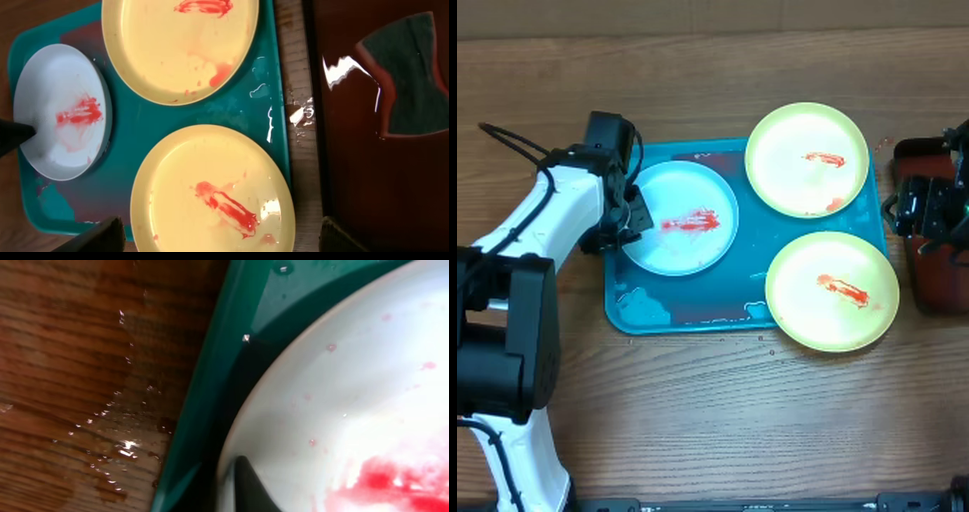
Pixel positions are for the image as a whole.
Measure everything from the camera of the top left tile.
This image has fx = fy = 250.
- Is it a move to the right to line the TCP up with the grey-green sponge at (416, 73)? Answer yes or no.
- yes
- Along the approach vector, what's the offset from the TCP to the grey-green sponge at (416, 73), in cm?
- about 13.9 cm
